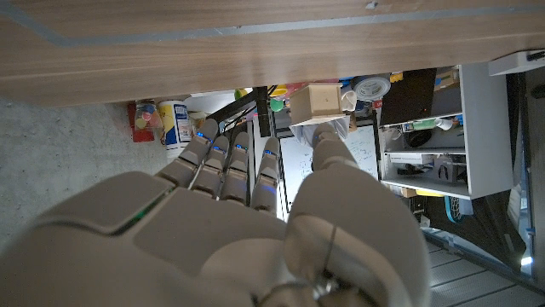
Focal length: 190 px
Q1. If you measured from the camera, would pixel (476, 200) or pixel (206, 95) be closer? Tell me briefly.
A1. Between pixel (476, 200) and pixel (206, 95), the one closer to the camera is pixel (206, 95).

Q2. what is distance between pixel (206, 95) and pixel (402, 152)
Tell me briefly.
A2. Straight-line distance, pixel (206, 95) to pixel (402, 152): 2377 mm.

Q3. Work out whether pixel (238, 37) or pixel (288, 159) is the more distant one. Tell me briefly.
A3. Looking at pixel (238, 37) and pixel (288, 159), the one further back is pixel (288, 159).

Q4. Which object has the greater depth, pixel (48, 92) or pixel (402, 152)? Tell me briefly.
A4. Comparing how far pixel (48, 92) and pixel (402, 152) are from the camera, the farther is pixel (402, 152).

Q5. I want to know how far pixel (324, 117) is from the camera. Tell me briefly.
A5. The distance from the camera to pixel (324, 117) is 642 mm.

Q6. Distance from pixel (48, 92) to pixel (476, 200)? Tell me briefly.
A6. As the crow flies, pixel (476, 200) to pixel (48, 92) is 2594 mm.

